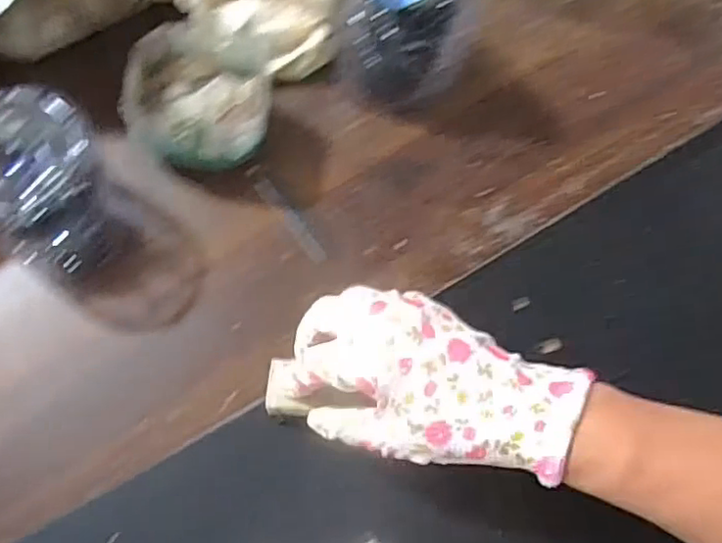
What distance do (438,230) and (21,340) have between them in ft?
1.09

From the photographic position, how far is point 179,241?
46.2 cm

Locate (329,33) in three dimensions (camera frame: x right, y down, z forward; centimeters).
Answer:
(-3.0, -18.7, 50.2)

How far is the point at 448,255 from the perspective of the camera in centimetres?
48.6

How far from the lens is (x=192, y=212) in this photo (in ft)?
1.54

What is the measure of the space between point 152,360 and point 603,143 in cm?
39.5

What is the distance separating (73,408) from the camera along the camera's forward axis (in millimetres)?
405

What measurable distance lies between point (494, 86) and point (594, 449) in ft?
1.09

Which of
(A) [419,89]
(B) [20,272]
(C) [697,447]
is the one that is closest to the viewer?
(C) [697,447]

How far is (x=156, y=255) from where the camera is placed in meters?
0.45

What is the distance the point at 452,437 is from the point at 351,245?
8.62 inches

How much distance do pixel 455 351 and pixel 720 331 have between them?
8.86 inches

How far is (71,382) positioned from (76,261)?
0.09 m

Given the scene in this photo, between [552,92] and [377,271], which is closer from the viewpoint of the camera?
[377,271]

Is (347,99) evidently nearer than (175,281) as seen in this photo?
No

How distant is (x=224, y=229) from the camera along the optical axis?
470mm

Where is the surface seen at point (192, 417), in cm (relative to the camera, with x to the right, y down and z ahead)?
(-12.5, 10.7, 41.9)

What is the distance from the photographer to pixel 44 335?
1.363 ft

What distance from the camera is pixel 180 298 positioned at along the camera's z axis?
1.475ft

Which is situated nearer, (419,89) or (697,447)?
(697,447)

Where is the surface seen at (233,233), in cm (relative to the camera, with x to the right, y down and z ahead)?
(-10.3, -2.9, 47.0)

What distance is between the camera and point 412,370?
288 millimetres

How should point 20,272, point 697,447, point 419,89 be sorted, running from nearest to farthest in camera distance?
point 697,447 → point 20,272 → point 419,89
